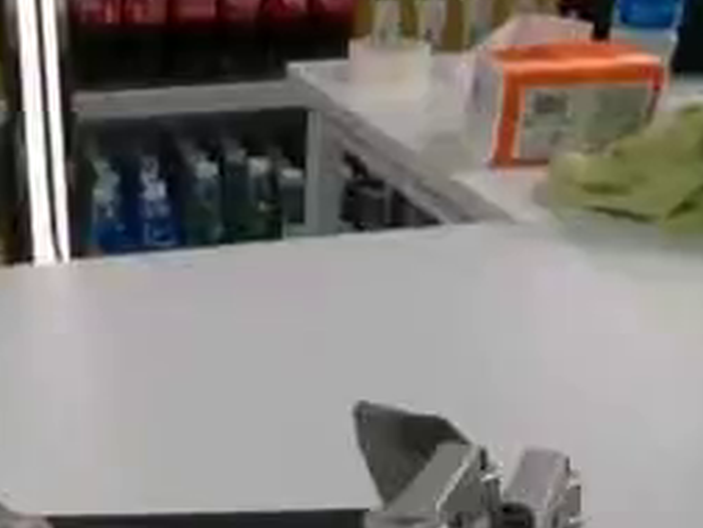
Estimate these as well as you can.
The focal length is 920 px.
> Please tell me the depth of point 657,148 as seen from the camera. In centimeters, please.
It's about 75.1 cm away.
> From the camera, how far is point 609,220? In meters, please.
0.741 m from the camera.
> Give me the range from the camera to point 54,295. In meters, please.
The camera is 0.546 m from point 54,295.
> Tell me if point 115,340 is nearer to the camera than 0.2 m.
nope
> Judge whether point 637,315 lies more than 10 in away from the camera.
yep
